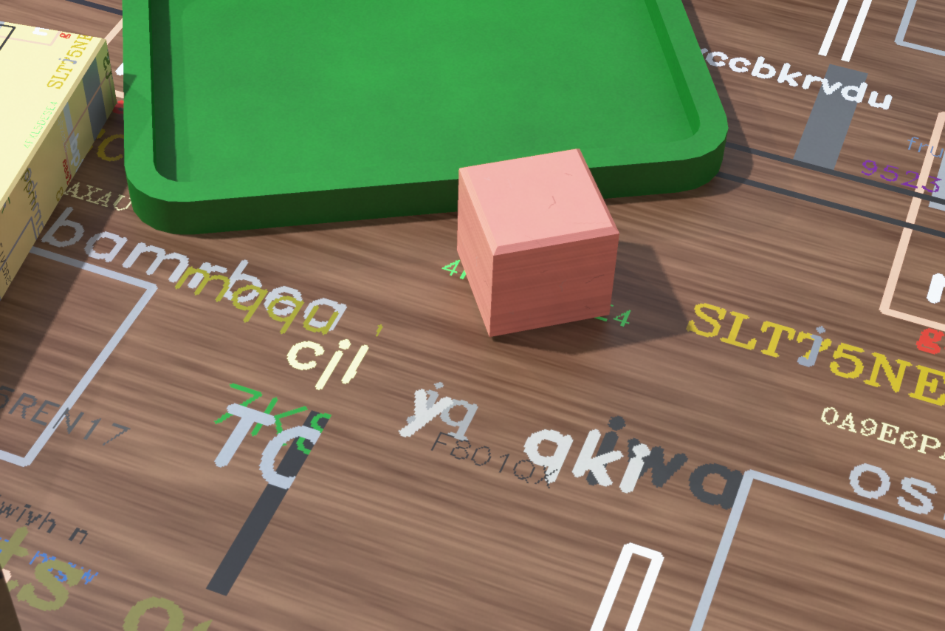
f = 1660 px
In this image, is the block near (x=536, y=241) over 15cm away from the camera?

Yes

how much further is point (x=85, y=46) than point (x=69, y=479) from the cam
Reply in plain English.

Approximately 6.5cm.

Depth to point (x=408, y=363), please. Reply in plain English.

I'd say 38.1cm.

